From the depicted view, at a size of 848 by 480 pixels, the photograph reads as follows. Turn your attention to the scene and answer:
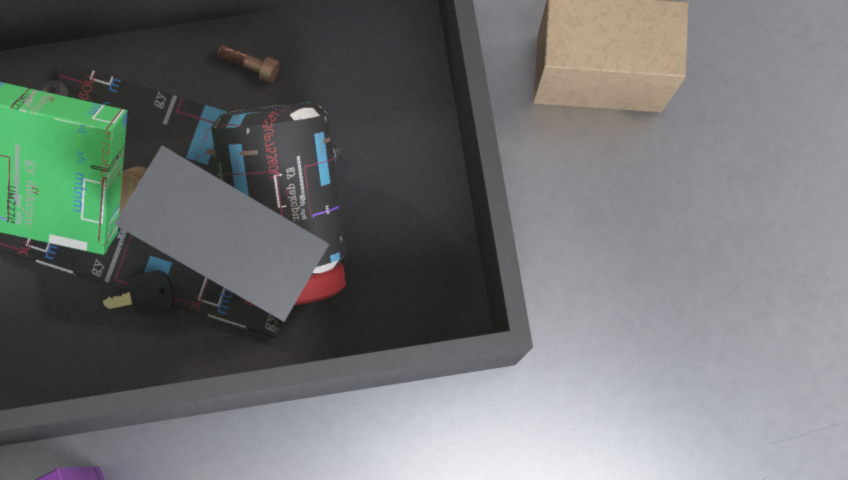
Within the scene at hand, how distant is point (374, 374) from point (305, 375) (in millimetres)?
37

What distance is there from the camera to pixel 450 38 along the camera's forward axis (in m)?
0.69

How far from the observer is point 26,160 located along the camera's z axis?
636 millimetres

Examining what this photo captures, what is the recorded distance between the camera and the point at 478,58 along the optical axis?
0.61 m

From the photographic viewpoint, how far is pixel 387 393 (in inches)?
27.55

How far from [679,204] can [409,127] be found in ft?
0.58

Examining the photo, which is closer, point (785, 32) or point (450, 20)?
point (450, 20)

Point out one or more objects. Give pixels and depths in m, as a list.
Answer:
- key [146, 294]: 0.694 m
- block [221, 233]: 0.572 m

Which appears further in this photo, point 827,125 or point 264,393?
point 827,125

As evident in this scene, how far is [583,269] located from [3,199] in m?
0.35

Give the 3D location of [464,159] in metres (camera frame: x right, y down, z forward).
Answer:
(0.026, -0.051, 0.723)

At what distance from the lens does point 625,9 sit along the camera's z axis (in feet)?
2.19

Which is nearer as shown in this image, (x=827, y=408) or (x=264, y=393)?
(x=264, y=393)

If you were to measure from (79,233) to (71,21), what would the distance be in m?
0.14

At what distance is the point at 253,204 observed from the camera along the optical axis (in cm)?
57.6

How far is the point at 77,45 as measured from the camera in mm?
738

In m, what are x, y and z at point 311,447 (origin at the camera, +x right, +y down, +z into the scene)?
(-0.068, 0.126, 0.694)

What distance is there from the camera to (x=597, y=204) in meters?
0.72
